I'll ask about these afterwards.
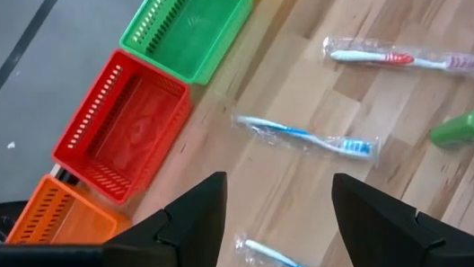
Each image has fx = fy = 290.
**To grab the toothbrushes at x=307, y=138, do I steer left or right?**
right

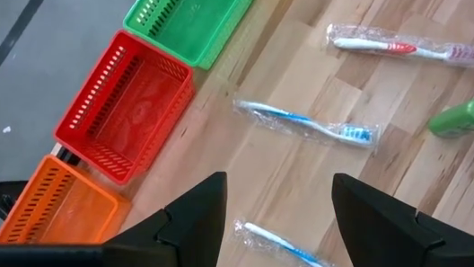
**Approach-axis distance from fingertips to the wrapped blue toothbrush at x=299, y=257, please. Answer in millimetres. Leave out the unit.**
168

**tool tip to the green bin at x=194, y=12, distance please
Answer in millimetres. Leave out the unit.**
354

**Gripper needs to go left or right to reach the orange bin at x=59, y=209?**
left

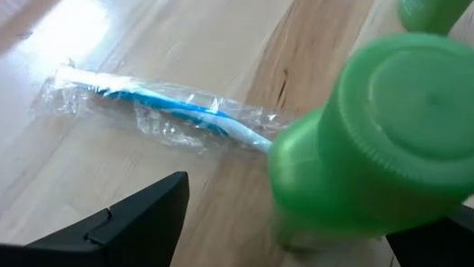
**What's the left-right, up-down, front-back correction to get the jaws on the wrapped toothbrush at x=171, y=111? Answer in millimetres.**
50 to the left, 20 up, 40 forward

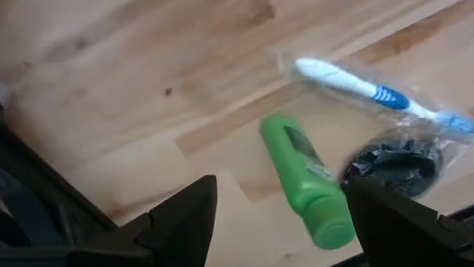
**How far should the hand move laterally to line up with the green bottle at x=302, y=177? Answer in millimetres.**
14 to the right

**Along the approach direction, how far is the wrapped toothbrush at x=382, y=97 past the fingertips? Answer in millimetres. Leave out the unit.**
105

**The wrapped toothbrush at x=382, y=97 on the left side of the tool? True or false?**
False

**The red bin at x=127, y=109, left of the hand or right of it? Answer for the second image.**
left

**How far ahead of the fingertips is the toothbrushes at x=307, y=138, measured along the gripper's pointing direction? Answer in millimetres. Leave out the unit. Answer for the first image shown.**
225

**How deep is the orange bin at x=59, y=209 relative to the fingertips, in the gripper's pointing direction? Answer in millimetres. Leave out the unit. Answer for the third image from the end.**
226

